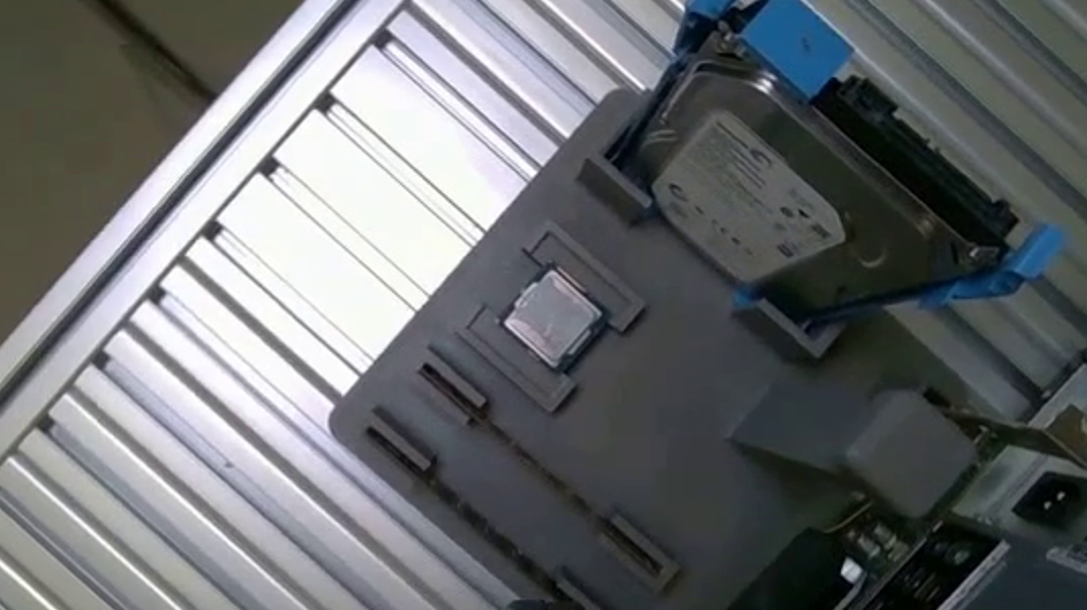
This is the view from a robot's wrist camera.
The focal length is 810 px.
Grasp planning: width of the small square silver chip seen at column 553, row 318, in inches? 1.4 in
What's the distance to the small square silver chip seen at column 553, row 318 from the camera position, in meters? 0.350 m
